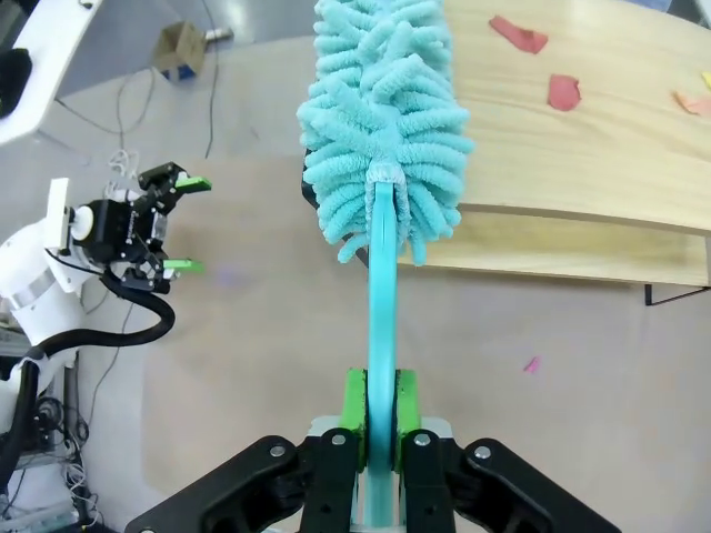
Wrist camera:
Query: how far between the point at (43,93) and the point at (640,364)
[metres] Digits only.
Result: 1.389
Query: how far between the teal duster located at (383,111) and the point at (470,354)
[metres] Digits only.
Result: 0.433
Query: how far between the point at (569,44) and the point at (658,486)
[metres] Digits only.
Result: 0.559
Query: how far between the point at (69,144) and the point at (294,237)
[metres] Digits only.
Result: 1.073
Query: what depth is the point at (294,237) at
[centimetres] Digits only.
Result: 61.7
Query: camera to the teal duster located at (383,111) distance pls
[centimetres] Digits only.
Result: 13.6
